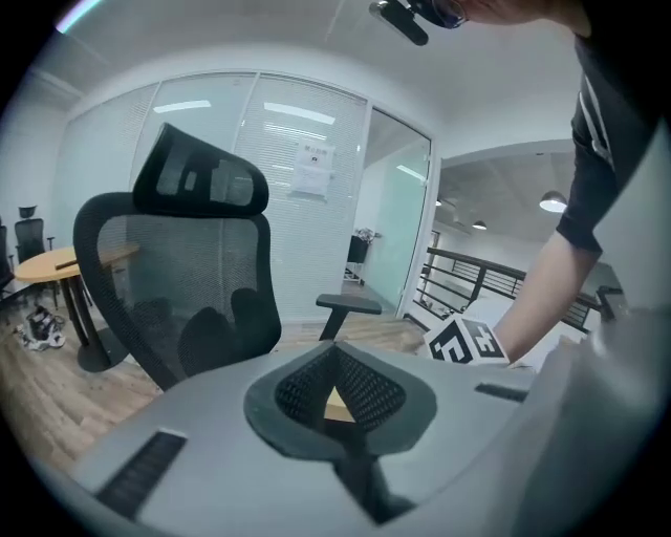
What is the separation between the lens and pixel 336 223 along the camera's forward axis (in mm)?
1405

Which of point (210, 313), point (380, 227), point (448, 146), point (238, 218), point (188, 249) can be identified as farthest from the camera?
point (380, 227)

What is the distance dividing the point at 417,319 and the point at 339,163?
1.97m

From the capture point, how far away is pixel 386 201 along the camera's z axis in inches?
90.76

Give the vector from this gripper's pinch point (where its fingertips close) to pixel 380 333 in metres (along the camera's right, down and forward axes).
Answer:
(0.470, 0.655, 1.410)

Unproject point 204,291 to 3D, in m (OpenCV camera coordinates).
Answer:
(-0.273, 0.056, 0.276)

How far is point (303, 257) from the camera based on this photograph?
140.2 cm

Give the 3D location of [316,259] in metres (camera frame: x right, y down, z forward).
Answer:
(-0.165, -0.049, 1.439)

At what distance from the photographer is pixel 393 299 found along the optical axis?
79.49 inches

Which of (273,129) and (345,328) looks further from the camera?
(345,328)

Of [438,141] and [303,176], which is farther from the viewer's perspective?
[438,141]

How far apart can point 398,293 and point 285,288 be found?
140.1 centimetres

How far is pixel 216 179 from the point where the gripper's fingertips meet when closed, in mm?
415

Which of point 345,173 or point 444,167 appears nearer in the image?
point 345,173

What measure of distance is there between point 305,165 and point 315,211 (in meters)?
0.41

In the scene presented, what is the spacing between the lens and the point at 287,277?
4.630 ft

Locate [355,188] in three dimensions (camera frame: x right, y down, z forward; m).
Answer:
(0.203, -0.711, 1.363)

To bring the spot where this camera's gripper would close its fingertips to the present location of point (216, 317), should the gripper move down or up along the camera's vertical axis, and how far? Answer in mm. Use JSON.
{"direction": "down", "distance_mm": 67}

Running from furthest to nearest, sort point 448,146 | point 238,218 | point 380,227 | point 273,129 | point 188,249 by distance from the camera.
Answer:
point 380,227 > point 448,146 > point 273,129 > point 238,218 > point 188,249

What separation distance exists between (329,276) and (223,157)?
1310mm

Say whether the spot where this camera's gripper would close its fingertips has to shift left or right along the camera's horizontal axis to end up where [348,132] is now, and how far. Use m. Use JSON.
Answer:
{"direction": "right", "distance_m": 0.127}

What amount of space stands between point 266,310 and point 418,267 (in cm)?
184.3

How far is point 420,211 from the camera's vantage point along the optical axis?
66.60 inches

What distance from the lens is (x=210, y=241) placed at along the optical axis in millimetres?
295

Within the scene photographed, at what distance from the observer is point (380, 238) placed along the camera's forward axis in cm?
244.1

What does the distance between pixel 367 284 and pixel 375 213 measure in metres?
1.24

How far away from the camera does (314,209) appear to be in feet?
4.31
